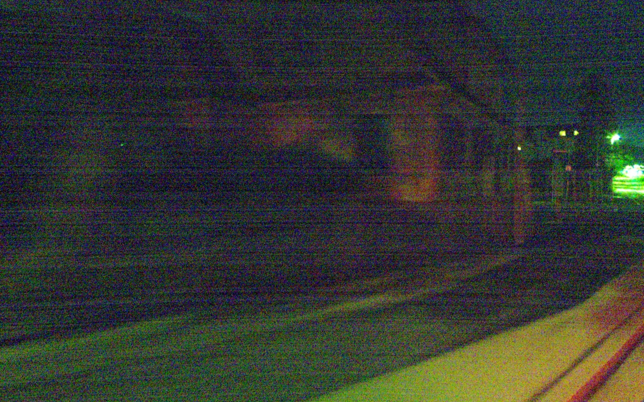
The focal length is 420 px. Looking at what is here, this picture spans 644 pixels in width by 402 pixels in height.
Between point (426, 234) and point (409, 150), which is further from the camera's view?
point (409, 150)

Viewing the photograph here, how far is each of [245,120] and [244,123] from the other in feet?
0.45

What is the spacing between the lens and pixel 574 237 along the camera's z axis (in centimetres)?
1109

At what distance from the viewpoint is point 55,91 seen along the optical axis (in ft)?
18.2

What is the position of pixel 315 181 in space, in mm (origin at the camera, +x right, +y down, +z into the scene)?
(-181, -507, 11458)

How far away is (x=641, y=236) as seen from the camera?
11.3 meters

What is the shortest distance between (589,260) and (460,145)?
772cm

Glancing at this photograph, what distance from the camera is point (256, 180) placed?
38.6 feet

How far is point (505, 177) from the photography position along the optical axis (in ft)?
67.0

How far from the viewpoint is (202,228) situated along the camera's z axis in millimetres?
8445

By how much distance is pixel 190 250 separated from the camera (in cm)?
655

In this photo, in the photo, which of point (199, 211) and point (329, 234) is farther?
point (199, 211)

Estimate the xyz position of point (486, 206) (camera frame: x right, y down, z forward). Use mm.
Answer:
(3501, 106, 8897)

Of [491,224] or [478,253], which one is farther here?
[491,224]

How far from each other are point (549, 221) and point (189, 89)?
13586 millimetres

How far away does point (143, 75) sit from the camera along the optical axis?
280 inches

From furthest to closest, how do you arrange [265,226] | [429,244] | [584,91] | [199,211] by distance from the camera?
[584,91], [199,211], [265,226], [429,244]

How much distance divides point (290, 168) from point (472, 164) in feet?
25.3

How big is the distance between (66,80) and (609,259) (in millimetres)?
9457

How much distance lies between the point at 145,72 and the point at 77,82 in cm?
114

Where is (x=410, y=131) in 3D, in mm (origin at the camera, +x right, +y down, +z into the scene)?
(2666, -2019, 12508)

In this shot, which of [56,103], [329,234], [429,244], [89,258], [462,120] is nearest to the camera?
[56,103]

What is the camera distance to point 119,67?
5818 millimetres
